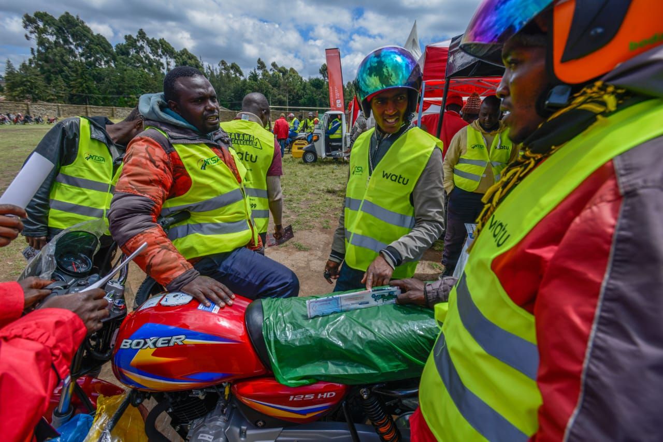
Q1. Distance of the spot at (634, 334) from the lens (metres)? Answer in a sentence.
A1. Seen from the camera, the spot at (634, 334) lies at a depth of 0.58 m.

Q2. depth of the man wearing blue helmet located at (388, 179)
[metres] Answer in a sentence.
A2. The man wearing blue helmet located at (388, 179) is at a depth of 1.68 m.

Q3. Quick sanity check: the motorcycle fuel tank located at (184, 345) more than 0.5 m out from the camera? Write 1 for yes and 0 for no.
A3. 1

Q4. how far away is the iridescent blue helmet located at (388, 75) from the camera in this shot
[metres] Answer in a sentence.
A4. From where the picture was taken, the iridescent blue helmet located at (388, 75) is about 1.61 m away.

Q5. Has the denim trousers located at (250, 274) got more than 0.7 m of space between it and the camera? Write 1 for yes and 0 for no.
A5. 1

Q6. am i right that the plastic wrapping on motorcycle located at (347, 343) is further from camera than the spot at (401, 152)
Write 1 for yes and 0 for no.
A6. 0

